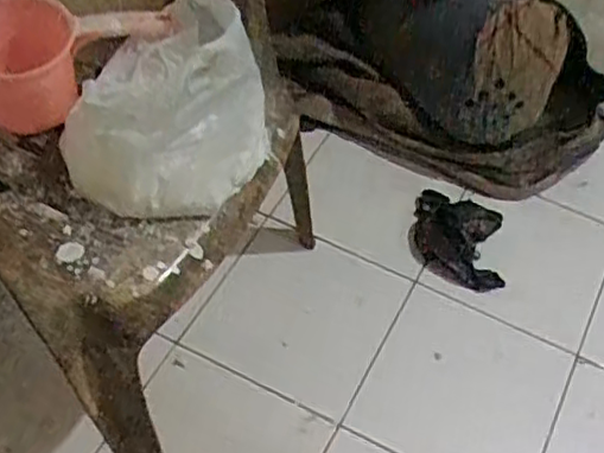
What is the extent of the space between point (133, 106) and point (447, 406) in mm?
803

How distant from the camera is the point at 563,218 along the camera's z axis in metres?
1.52

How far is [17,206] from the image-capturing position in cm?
90.4

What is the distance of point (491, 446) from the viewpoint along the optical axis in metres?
1.32

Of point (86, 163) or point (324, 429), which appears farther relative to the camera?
point (324, 429)

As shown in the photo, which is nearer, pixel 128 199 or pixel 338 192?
pixel 128 199

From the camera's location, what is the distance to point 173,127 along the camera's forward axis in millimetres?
849

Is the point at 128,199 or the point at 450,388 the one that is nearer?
the point at 128,199

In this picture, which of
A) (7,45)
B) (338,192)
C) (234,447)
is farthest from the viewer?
(338,192)

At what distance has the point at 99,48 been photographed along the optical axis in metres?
0.93

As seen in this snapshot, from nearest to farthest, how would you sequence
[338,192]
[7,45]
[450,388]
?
1. [7,45]
2. [450,388]
3. [338,192]

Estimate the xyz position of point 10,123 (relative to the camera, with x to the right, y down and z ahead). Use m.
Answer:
(-0.371, -0.130, 0.967)

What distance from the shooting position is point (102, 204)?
2.923ft

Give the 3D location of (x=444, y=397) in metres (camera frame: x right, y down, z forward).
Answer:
(0.255, 0.307, 1.306)

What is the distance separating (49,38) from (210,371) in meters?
0.57

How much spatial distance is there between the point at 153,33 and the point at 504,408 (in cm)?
86.9

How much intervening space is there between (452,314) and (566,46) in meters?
0.55

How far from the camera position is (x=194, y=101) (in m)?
0.86

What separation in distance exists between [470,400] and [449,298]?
0.19 m

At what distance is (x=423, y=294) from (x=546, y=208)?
0.36 metres

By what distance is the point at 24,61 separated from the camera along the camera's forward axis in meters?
0.93

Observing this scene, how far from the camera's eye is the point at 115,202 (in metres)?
0.88

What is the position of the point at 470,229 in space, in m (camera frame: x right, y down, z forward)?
(0.319, 0.006, 1.384)
